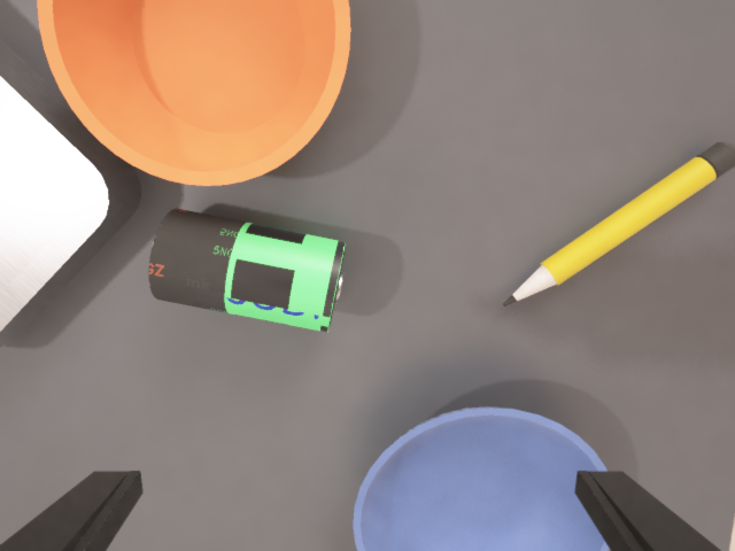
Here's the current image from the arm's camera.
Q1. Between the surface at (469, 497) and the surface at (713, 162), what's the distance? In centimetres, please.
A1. 16.2

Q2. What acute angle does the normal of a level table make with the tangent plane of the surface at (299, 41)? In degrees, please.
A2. 88

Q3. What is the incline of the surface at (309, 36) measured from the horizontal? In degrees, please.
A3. 46

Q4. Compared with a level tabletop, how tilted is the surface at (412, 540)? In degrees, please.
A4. 40

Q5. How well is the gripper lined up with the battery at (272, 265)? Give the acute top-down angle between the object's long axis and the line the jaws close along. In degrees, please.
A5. 11

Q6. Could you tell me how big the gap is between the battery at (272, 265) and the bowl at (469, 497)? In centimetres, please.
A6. 4.8

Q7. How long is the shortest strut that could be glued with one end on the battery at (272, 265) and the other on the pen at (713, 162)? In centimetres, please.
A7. 6.3

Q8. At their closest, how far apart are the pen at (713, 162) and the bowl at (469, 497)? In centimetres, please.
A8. 3.8

